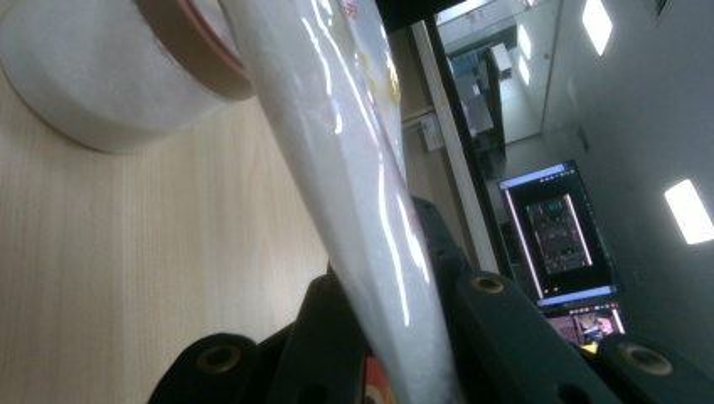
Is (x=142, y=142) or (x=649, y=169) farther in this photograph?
(x=649, y=169)

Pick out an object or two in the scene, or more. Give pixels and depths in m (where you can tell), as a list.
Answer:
- bag [371,219]
- jar [101,76]: 0.146 m

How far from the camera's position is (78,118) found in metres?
0.160

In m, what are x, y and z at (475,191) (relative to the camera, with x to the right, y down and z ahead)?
(0.457, -0.041, 1.397)

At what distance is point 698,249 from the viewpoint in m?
2.794

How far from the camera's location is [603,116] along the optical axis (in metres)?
3.384

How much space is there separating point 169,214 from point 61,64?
8.9cm

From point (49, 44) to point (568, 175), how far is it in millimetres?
2181

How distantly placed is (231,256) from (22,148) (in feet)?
0.408

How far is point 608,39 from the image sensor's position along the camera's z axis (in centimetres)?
315.1

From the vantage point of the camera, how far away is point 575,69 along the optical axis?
3.591m

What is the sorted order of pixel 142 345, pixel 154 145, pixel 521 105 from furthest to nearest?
pixel 521 105
pixel 154 145
pixel 142 345

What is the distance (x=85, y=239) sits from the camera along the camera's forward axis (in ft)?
0.529

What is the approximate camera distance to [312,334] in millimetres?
62

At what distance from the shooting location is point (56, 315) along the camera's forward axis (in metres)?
0.143

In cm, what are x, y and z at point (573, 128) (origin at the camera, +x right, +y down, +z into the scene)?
(221.9, -74.6, 371.5)

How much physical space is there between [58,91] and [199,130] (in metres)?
0.103

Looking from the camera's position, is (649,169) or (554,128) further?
(554,128)
